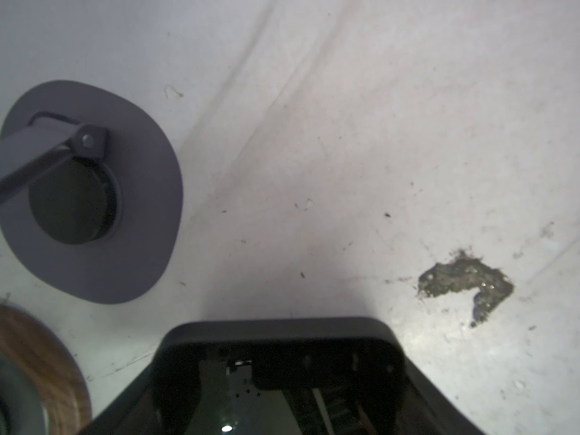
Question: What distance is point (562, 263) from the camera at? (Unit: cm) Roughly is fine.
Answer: 9 cm

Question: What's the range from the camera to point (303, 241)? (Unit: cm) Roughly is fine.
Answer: 9 cm

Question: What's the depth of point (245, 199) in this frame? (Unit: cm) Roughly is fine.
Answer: 9 cm

